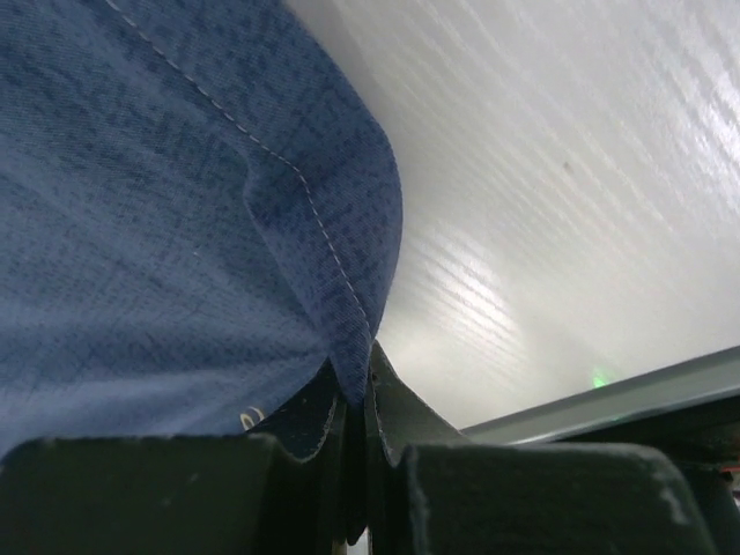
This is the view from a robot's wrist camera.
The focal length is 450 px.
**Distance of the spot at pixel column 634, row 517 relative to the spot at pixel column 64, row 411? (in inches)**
8.3

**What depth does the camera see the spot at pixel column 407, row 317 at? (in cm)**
15.4

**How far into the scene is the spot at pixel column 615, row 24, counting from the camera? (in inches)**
3.1

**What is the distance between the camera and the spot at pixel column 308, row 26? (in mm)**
83

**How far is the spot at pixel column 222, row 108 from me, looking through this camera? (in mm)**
99

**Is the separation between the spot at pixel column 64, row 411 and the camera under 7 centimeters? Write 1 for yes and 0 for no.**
0

